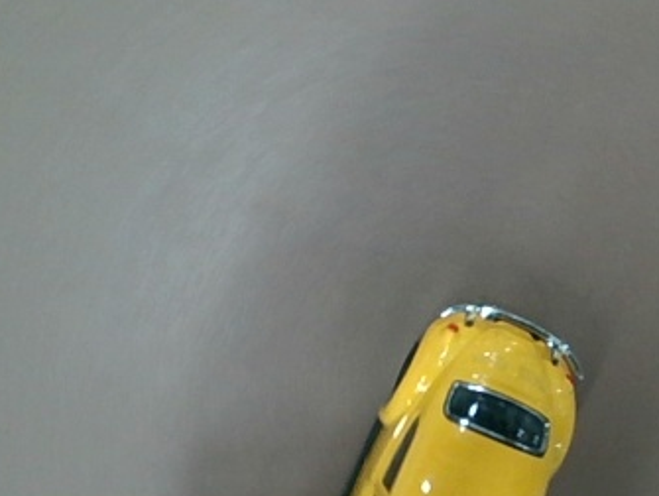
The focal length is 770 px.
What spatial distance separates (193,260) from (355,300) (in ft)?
0.137

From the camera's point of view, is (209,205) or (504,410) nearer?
(504,410)

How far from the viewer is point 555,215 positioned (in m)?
0.197

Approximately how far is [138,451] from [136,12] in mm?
109

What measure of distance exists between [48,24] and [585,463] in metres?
0.176

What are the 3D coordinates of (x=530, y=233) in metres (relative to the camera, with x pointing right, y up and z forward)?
(0.052, 0.004, 0.197)

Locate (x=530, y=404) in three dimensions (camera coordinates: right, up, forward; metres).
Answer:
(0.041, -0.032, 0.150)

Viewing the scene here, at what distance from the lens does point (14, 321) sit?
0.656 ft

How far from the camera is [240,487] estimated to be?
0.197 m

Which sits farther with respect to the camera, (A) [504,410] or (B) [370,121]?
(B) [370,121]

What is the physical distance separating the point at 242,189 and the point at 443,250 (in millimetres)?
53

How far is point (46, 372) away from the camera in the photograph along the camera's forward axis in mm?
199

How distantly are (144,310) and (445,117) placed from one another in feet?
0.298

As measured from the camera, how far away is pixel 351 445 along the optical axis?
197mm

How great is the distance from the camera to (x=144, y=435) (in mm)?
198

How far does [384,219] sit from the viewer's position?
198mm

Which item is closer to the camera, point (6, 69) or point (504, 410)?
point (504, 410)

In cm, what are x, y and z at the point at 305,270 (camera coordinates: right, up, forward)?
(-0.6, -0.6, 19.8)

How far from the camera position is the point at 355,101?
0.199m

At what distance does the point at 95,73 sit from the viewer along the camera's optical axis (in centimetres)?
20.1

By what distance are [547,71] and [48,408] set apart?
15.4 centimetres
